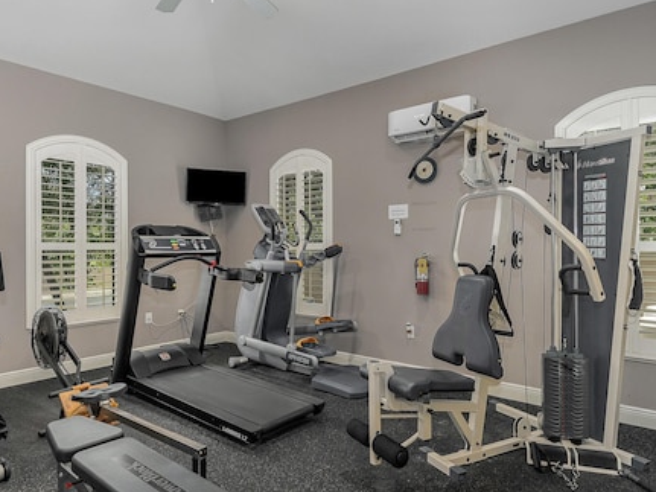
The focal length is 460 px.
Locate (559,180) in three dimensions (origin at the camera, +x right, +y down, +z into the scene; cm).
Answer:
(146, -42, 292)

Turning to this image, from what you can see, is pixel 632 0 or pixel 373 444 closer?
pixel 373 444

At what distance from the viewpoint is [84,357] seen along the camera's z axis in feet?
15.9

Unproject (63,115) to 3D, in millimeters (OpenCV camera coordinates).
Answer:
(-2702, -1338, 4703)

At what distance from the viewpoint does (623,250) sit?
2571mm

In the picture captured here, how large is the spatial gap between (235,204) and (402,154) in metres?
2.50

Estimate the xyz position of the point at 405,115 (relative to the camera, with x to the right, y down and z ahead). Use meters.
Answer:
(0.74, -1.25, 4.40)

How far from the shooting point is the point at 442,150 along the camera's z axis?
14.2ft

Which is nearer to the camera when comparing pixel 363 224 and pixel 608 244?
pixel 608 244

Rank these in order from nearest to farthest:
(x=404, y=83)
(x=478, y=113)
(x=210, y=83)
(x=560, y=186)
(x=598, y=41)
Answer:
(x=478, y=113) < (x=560, y=186) < (x=598, y=41) < (x=404, y=83) < (x=210, y=83)

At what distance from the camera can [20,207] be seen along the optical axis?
442 cm

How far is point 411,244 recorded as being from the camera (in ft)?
15.0

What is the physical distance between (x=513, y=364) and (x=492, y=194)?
6.39ft

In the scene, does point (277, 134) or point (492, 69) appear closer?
point (492, 69)

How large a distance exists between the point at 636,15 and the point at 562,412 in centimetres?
290

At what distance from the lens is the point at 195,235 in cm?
428

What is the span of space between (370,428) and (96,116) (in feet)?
14.1

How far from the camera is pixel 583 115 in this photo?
3596 mm

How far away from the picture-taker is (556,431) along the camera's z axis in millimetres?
2650

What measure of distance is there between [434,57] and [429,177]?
1132 millimetres

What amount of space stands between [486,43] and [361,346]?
124 inches

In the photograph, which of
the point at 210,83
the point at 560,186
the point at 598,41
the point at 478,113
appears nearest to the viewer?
the point at 478,113

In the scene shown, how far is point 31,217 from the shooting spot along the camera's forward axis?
4.47 meters
